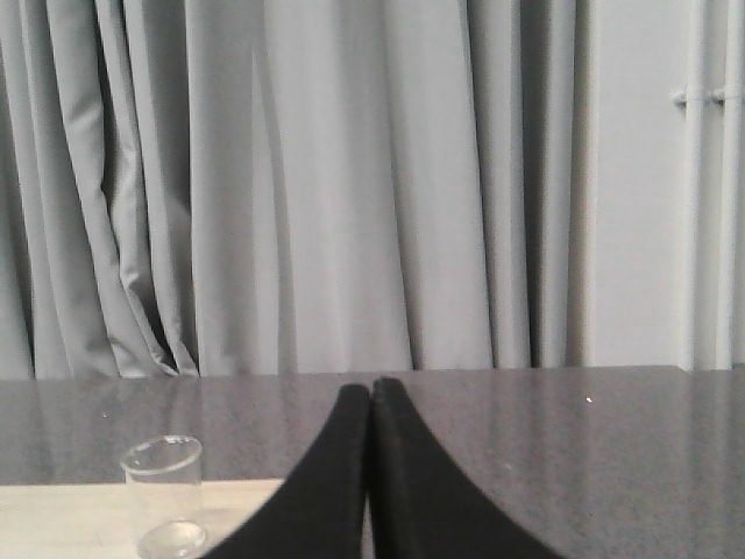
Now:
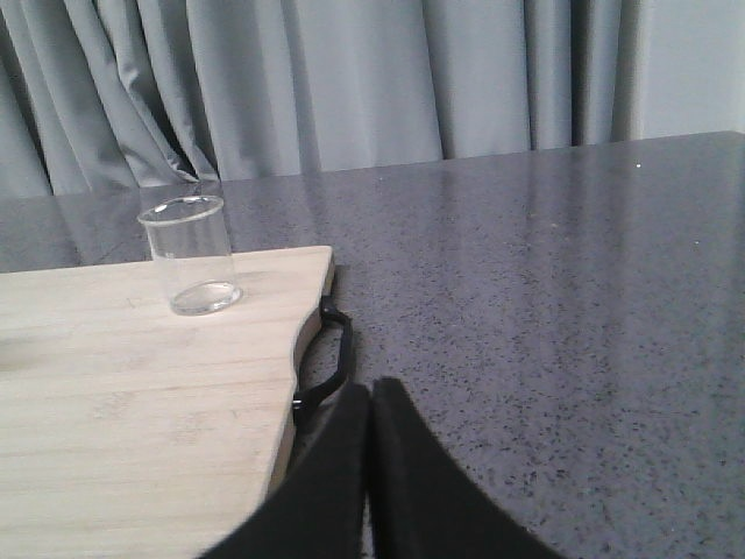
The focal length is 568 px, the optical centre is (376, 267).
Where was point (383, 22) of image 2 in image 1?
[364, 250]
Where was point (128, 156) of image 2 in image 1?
[114, 346]
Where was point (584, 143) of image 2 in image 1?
[541, 365]
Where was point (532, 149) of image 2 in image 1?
[494, 367]
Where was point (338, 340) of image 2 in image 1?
out of view
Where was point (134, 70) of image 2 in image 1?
[135, 272]
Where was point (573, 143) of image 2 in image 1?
[531, 363]
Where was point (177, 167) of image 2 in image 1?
[160, 360]
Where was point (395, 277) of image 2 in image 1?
hidden
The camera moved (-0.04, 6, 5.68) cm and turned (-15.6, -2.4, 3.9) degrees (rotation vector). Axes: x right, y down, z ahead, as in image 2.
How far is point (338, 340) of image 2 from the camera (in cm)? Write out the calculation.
Same point in image 1: out of view, so can't triangulate
Depth ≈ 33.3 cm
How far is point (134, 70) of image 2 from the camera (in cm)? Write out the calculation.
Same point in image 1: (135, 272)
Lens distortion: small
With the camera's turn undone = (135, 272) rotated by (15.6, 2.4, -3.9) degrees = (151, 131)
Disparity in y = 131 − 70 = 61 px
Pixels from centre = 131 − 267 = -136 px
Depth = (focal length × move down − pixels from centre × move ahead) / disparity = (568 × 6 − (-136) × 5.68) / 61 = (3408 − (-772.48)) / 61 = 4180.48 / 61 = 68.5 cm
